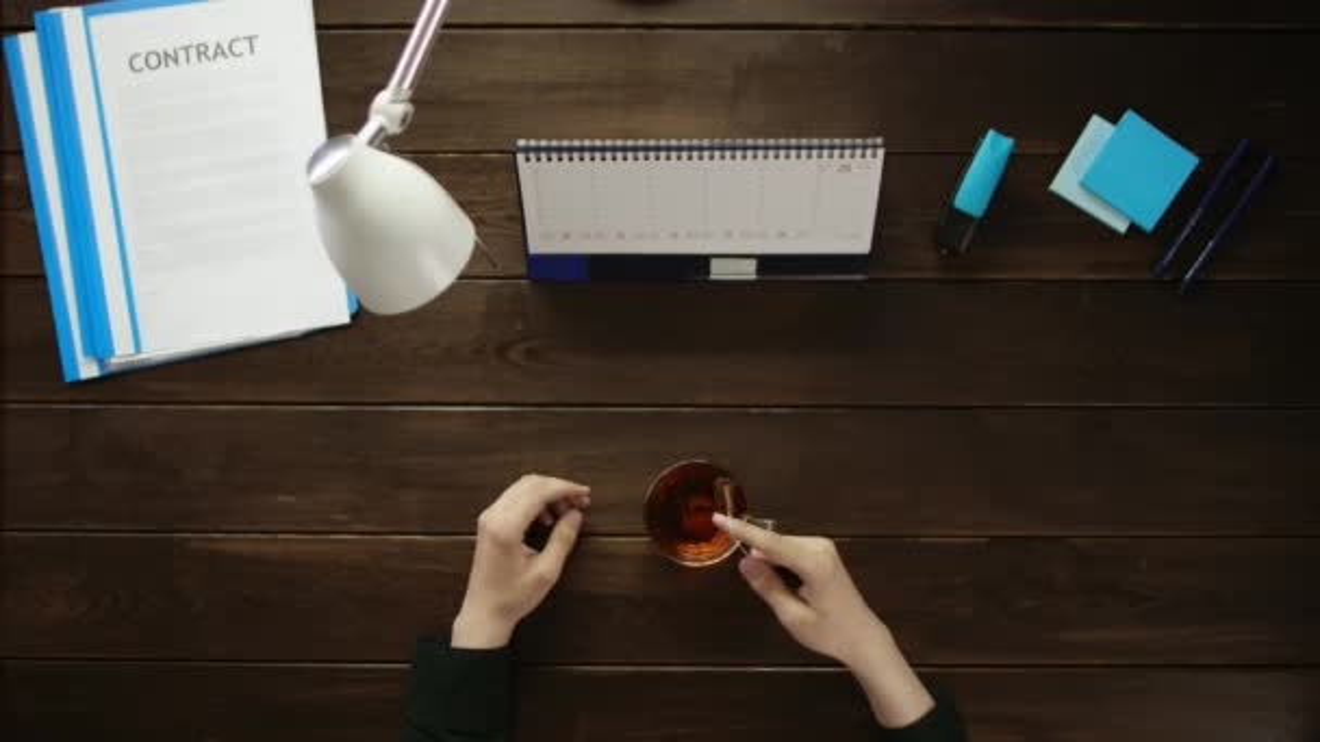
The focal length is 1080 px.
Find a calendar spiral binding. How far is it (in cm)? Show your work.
Location: (695, 150)
Opposite edges: (517, 150), (882, 150)
Size in pixels = 882 − 517 = 365 px
True size ≈ 28.3 cm
Depth = focal length × true size / size in pixels = 1080 × 28.3 / 365 = 83.7 cm
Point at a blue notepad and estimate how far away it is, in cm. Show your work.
Location: (1138, 170)
Opposite edges: (1138, 226), (1140, 118)
Size in pixels = √((1140 − 1138)² + (226 − 118)²) = 108 px
True size ≈ 9.6 cm
Depth = focal length × true size / size in pixels = 1080 × 9.6 / 108 = 96.0 cm
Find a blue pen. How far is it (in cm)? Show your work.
Location: (1227, 222)
Opposite edges: (1179, 291), (1273, 157)
Size in pixels = √((1273 − 1179)² + (291 − 157)²) = 164 px
True size ≈ 14.4 cm
Depth = focal length × true size / size in pixels = 1080 × 14.4 / 164 = 94.8 cm
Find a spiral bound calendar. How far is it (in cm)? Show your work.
Location: (700, 209)
Opposite edges: (526, 209), (878, 205)
Size in pixels = √((878 − 526)² + (209 − 205)²) = 352 px
True size ≈ 28.6 cm
Depth = focal length × true size / size in pixels = 1080 × 28.6 / 352 = 87.8 cm
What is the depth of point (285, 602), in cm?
99.2
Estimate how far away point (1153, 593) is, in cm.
98.2
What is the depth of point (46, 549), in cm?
99.4
